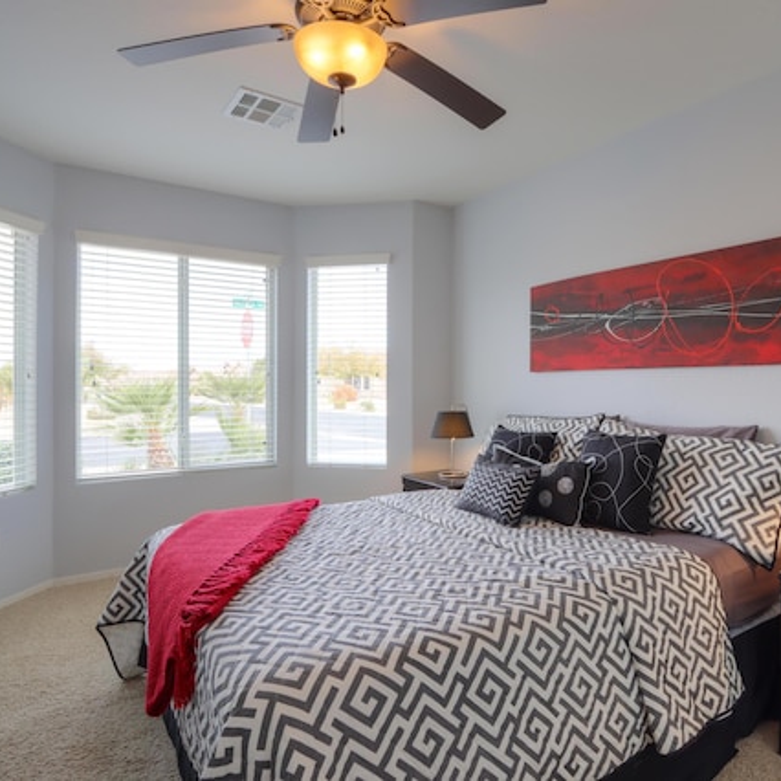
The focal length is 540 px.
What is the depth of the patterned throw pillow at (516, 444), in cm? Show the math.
Edge pixels: (489, 440), (555, 448)
Actual size: about 34.7 cm
Apparent size = sqrt((555 - 489)^2 + (448 - 440)^2) = 66 px
Distance = focal length * actual size / apparent size = 540 * 34.7 / 66 = 283.9 cm
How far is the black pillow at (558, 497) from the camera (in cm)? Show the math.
Edge pixels: (574, 460), (560, 524)
Actual size: about 28.9 cm
Apparent size = sqrt((574 - 560)^2 + (524 - 460)^2) = 66 px
Distance = focal length * actual size / apparent size = 540 * 28.9 / 66 = 236.5 cm
